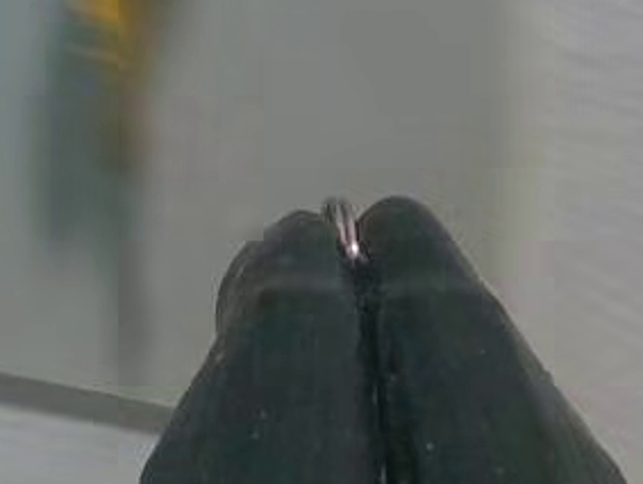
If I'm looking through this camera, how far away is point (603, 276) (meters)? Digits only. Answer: 0.149
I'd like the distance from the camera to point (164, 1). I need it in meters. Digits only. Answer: 0.147
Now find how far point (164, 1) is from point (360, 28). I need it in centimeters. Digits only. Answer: 3.2
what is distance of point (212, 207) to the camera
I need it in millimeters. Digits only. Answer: 160
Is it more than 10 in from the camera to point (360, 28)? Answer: no
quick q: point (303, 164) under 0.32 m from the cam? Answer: yes
